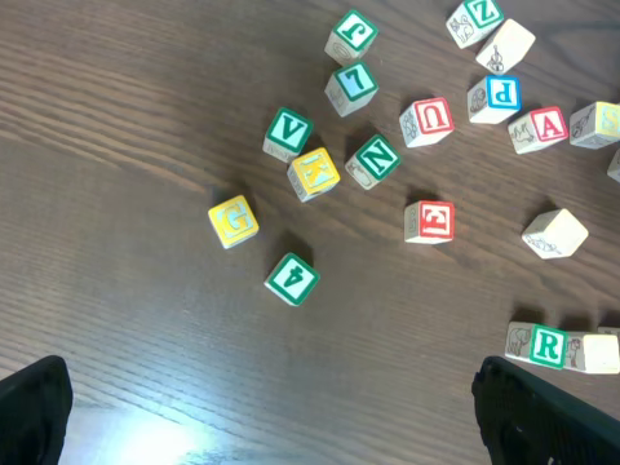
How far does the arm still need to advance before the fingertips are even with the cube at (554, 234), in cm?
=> around 23.8cm
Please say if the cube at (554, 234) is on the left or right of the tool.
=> right
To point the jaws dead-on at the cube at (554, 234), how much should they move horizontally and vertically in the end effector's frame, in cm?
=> right by 23.6cm and down by 8.0cm
